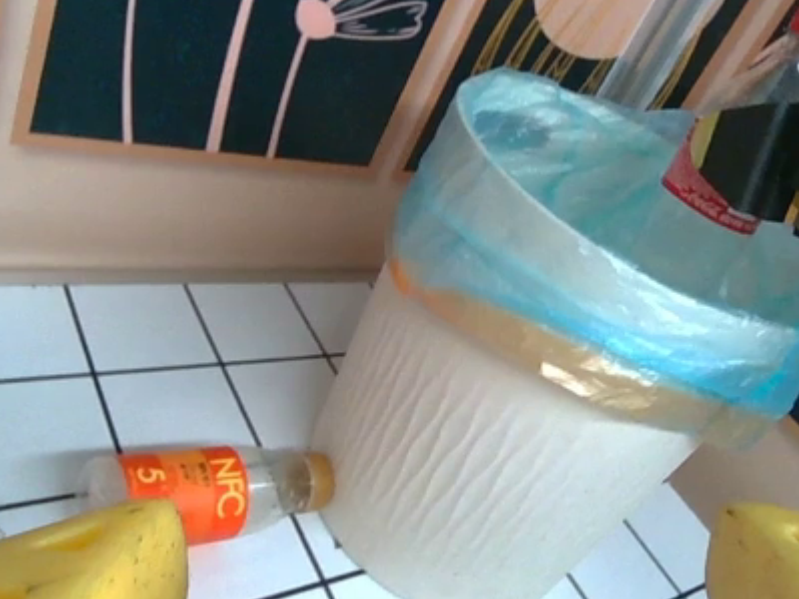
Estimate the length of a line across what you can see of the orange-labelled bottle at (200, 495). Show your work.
Actual size: about 15.6 cm
Edge pixels: (87, 499), (331, 491)
Apparent size = sqrt((331 - 87)^2 + (499 - 491)^2) = 244 px
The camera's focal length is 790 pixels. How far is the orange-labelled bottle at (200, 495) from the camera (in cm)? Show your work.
Distance = focal length * actual size / apparent size = 790 * 15.6 / 244 = 50.5 cm
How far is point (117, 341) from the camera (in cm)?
60.7
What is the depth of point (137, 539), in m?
0.081
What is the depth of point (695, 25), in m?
0.828
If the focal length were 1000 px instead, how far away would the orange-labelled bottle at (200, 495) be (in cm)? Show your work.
Distance = focal length * actual size / apparent size = 1000 * 15.6 / 244 = 63.9 cm
